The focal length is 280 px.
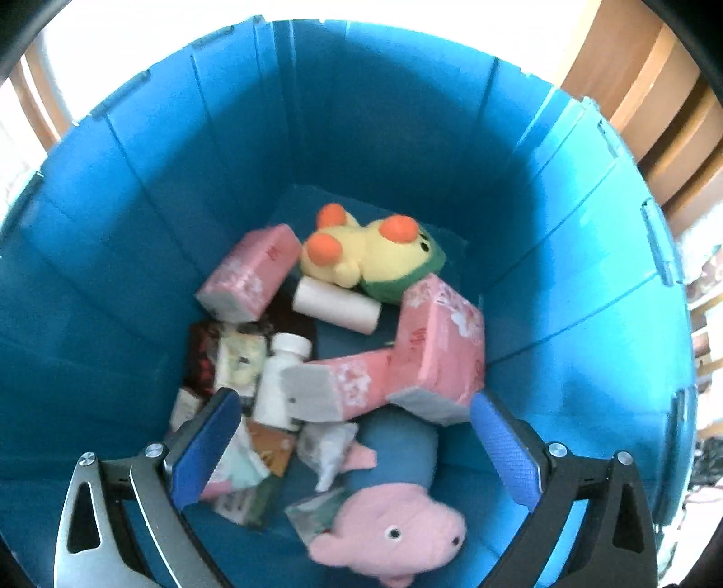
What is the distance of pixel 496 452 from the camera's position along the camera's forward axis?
0.084 metres

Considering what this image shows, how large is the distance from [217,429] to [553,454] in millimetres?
114

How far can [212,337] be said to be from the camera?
28.7 centimetres

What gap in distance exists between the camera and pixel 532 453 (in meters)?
0.063

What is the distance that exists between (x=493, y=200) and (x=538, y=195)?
10.2 centimetres

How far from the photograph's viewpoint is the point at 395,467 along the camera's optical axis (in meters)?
0.211

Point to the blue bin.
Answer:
(136, 190)

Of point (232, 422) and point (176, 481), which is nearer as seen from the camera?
point (176, 481)

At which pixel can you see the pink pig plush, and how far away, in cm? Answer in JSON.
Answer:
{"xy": [398, 529], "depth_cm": 14.8}

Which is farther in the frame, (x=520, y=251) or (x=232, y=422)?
(x=520, y=251)

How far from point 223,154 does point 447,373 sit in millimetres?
299

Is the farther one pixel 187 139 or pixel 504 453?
pixel 187 139

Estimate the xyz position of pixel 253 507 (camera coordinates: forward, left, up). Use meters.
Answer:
(0.241, 0.120, -0.232)

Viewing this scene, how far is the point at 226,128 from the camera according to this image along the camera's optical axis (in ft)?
0.712

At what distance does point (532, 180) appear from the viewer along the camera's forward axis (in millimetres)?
228

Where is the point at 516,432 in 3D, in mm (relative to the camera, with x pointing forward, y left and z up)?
(75, -53, -42)

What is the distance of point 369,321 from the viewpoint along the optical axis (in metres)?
0.306

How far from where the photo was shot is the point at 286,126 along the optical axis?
0.309 meters

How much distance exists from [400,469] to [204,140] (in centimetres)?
35.0
